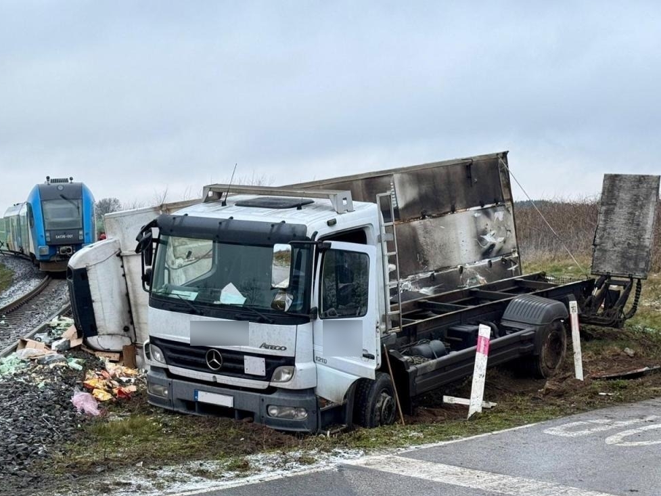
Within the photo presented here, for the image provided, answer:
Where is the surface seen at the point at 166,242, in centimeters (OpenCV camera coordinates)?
(-162, -5, 925)

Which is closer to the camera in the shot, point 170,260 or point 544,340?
point 170,260

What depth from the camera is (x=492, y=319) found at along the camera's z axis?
12.7 meters

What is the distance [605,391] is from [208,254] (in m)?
5.62

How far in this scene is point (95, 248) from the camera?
1200 cm

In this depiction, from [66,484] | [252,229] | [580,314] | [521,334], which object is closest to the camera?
[66,484]

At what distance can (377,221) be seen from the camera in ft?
31.8

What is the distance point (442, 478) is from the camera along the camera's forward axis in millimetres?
7509

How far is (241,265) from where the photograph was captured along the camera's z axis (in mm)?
8807

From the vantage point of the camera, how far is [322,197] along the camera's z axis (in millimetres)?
9820

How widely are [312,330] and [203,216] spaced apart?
1593 mm

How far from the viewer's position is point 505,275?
14439 millimetres

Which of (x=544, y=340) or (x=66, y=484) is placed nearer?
(x=66, y=484)

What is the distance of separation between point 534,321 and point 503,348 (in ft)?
2.90

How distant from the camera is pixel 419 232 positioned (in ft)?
41.8

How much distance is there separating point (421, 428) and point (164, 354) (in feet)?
8.80

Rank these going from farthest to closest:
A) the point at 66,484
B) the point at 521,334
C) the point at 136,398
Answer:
the point at 521,334
the point at 136,398
the point at 66,484

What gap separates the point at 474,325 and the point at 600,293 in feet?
13.7

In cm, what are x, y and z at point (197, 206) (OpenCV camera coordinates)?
(-139, -44, 978)

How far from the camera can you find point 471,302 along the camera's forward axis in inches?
531

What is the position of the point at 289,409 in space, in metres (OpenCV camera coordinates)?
(-0.38, 1.50, 8.69)

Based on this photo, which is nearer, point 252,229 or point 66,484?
point 66,484

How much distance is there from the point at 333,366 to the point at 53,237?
22632 mm
